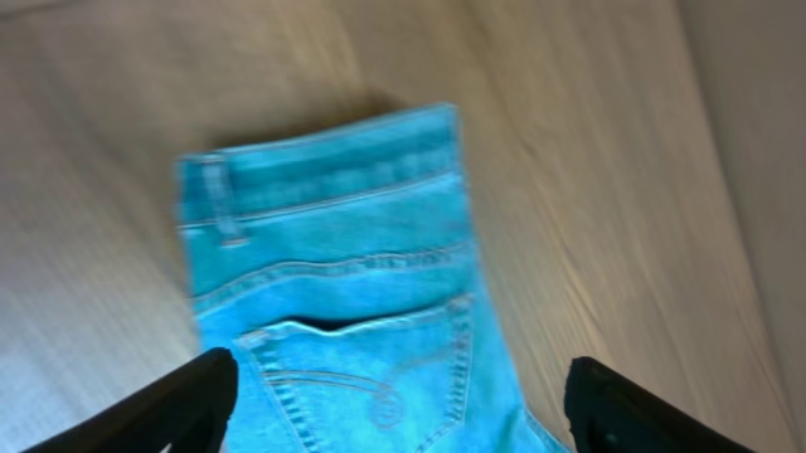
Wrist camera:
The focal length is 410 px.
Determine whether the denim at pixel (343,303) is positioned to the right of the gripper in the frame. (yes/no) No
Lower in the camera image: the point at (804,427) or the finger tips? The point at (804,427)
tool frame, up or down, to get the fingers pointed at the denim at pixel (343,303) Down
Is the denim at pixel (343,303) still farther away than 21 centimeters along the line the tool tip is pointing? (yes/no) No
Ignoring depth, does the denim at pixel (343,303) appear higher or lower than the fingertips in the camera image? Higher
